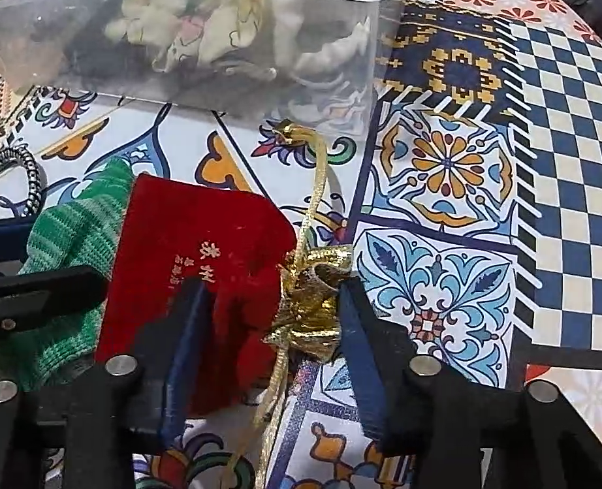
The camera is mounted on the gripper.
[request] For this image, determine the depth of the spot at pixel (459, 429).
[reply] 63 mm.
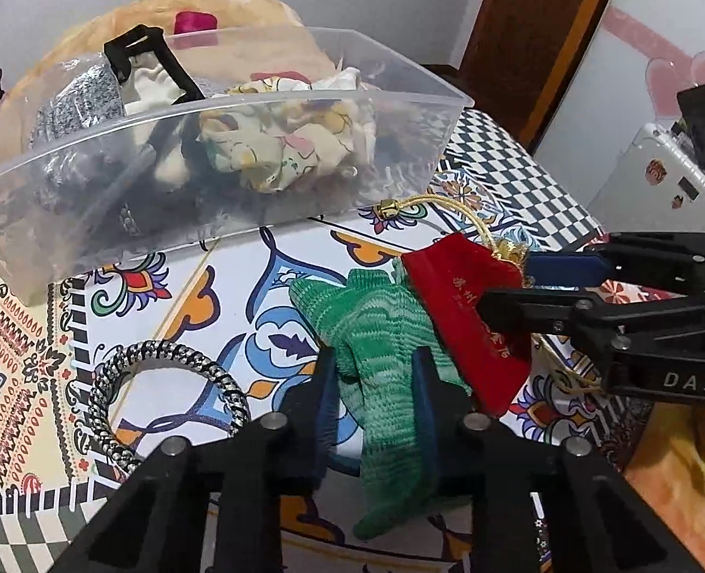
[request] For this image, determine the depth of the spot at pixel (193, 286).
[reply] 144 mm.
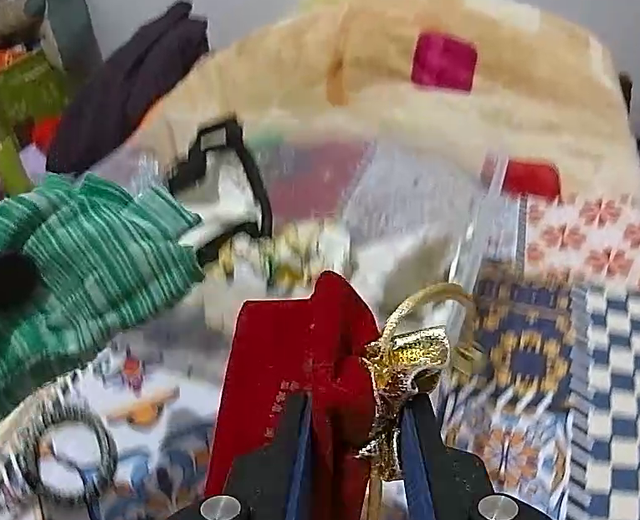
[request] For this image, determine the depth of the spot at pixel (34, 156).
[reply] 1129 mm.
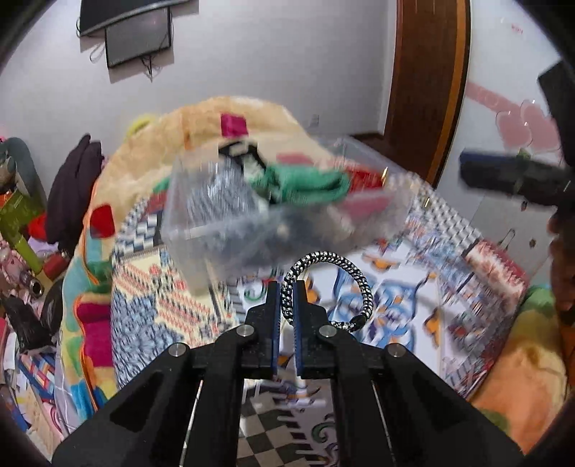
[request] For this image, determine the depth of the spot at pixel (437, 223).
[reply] 288 mm.
